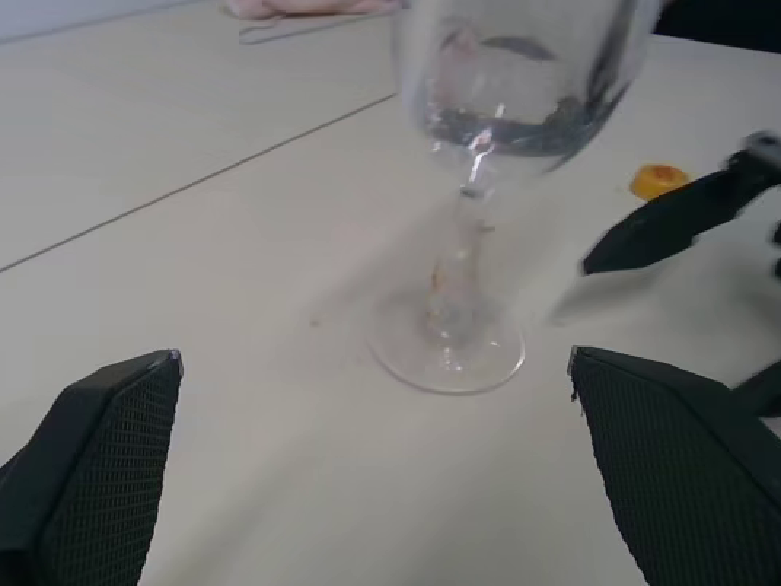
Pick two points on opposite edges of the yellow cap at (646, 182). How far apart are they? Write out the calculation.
Real span ≈ 3.2 cm
Edges: (631, 190), (676, 169)
Span in pixels = √((676 − 631)² + (190 − 169)²) = 50 px
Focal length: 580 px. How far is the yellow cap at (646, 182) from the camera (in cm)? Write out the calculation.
Distance = focal length × real span ÷ span in pixels = 580 × 3.2 ÷ 50 = 37.1 cm
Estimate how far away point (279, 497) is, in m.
0.201
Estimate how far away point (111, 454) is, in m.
0.071
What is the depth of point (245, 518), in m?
0.195
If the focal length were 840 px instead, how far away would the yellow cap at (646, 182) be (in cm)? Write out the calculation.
Distance = focal length × real span ÷ span in pixels = 840 × 3.2 ÷ 50 = 53.8 cm
